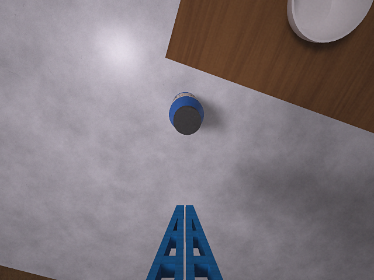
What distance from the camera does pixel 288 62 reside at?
0.280m

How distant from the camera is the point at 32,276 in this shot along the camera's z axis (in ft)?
4.585

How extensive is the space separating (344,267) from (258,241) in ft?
0.809

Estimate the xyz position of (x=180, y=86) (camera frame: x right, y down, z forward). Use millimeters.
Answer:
(-11, -85, 288)

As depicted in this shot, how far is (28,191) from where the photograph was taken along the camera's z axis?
344mm

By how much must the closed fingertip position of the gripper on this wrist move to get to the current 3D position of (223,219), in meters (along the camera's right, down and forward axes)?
(0.078, 0.131, 0.281)

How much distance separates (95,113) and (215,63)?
0.211 m

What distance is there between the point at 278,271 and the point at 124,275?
0.372 metres

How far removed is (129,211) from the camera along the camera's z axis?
366 millimetres

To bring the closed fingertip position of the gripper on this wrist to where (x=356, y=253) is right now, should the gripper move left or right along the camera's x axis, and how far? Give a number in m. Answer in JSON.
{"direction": "right", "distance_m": 0.405}

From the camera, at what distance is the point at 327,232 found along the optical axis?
0.400m

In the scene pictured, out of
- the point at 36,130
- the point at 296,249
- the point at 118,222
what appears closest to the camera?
the point at 36,130

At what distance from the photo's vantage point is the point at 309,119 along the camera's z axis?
312 mm

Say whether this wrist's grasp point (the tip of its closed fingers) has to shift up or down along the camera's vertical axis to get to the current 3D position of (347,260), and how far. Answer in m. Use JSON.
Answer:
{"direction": "down", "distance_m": 0.252}

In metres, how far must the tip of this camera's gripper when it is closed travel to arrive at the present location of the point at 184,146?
0.225

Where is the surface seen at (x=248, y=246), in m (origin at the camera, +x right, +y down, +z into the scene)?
(0.141, 0.245, 0.408)

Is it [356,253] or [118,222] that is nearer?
[118,222]

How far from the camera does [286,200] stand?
0.367m

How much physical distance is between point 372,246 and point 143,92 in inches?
24.23

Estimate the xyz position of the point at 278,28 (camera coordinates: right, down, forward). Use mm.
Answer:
(135, -166, 264)

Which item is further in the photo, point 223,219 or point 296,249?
point 296,249

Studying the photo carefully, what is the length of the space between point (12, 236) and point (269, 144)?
1.837 ft

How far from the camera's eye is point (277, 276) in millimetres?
443

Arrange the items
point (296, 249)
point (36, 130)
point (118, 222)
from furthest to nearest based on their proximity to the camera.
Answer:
1. point (296, 249)
2. point (118, 222)
3. point (36, 130)

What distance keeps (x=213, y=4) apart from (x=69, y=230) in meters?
0.496

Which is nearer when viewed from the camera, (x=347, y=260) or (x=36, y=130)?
(x=36, y=130)

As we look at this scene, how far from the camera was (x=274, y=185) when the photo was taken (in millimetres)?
355
